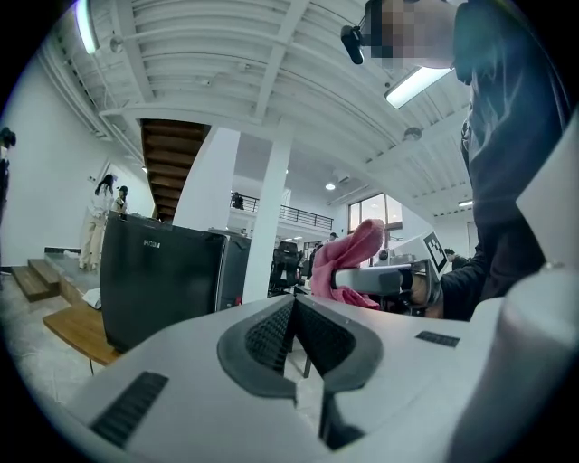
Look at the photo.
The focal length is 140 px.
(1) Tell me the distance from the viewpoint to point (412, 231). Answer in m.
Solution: 4.24
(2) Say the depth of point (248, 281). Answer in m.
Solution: 1.20
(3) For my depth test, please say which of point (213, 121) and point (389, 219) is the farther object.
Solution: point (389, 219)
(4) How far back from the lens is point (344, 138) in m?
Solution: 1.81
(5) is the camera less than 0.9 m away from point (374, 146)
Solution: no
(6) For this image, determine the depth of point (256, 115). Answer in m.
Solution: 1.40
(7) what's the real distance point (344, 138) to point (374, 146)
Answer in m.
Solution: 0.53
